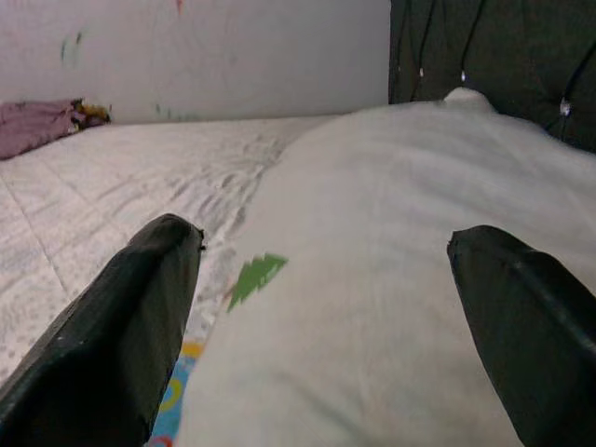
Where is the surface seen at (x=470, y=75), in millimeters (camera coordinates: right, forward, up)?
(271, 592, 227)

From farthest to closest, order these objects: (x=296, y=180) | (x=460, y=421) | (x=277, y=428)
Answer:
(x=296, y=180) → (x=277, y=428) → (x=460, y=421)

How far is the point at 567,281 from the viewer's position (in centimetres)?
6.9

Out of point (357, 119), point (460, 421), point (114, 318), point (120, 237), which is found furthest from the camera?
point (120, 237)

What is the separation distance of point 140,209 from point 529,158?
1.993ft

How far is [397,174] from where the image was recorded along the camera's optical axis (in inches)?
9.27

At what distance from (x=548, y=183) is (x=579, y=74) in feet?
0.772

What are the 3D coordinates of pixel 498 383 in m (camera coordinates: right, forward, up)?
(0.044, 0.082, -0.035)

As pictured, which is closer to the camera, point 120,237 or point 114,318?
point 114,318

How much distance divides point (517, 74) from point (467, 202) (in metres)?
0.358

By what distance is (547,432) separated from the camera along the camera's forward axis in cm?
6.8

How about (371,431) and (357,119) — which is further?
(357,119)

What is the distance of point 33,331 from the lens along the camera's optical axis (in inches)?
15.12

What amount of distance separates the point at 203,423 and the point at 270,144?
922mm

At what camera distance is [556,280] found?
0.069 meters

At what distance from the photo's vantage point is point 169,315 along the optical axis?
79 mm

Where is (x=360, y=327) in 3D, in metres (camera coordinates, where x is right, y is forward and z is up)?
(0.027, 0.159, -0.044)

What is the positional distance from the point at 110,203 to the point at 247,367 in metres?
0.618

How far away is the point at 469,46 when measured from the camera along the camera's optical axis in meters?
0.593

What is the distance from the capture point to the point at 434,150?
0.249 m

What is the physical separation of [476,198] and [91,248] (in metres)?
0.521

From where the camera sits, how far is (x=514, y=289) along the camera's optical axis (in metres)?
0.074

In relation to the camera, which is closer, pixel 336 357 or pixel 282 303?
pixel 336 357
